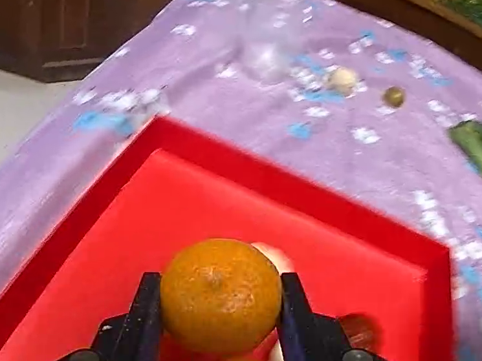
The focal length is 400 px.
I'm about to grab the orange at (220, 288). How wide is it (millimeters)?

33 mm

